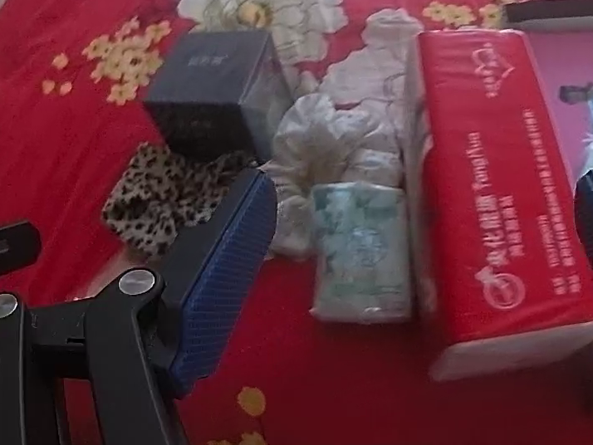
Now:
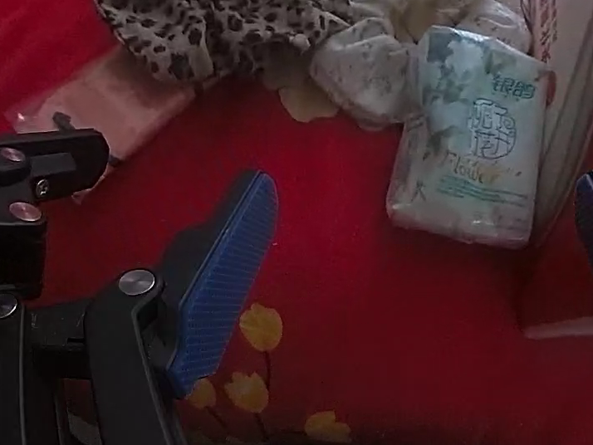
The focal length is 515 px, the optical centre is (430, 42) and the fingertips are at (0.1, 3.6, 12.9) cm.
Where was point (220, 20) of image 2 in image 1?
[181, 215]
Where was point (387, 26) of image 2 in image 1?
[294, 189]
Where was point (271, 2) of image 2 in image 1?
[212, 194]
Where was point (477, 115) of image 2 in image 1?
[355, 239]
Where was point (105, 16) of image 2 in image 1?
[111, 227]
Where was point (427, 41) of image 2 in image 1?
[313, 197]
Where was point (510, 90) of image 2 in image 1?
[378, 215]
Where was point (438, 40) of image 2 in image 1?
[320, 194]
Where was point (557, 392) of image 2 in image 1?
[468, 419]
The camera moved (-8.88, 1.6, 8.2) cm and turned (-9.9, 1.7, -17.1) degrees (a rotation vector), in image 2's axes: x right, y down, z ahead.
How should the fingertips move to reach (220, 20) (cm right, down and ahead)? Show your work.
Same point in image 1: (181, 215)
Lens distortion: too large to triangulate
Depth ≈ 18.4 cm
Right of the camera ≈ -8.0 cm
Down from the camera ≈ -0.8 cm
From the fingertips = (right, down, depth) - fingertips = (-8.0, -0.8, 18.4) - (0.1, 3.6, 12.9) = (-8.1, -4.4, 5.5) cm
Between the fingers? no
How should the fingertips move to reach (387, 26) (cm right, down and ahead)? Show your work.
Same point in image 1: (294, 189)
Lens distortion: too large to triangulate
Depth ≈ 22.0 cm
Right of the camera = (x - centre x) · depth / focal length = (387 - 430) · 22.0 / 515 = -1.8 cm
Down from the camera = (y - centre y) · depth / focal length = (26 - 42) · 22.0 / 515 = -0.7 cm
From the fingertips = (right, down, depth) - fingertips = (-1.8, -0.7, 22.0) - (0.1, 3.6, 12.9) = (-1.9, -4.3, 9.1) cm
Between the fingers? no
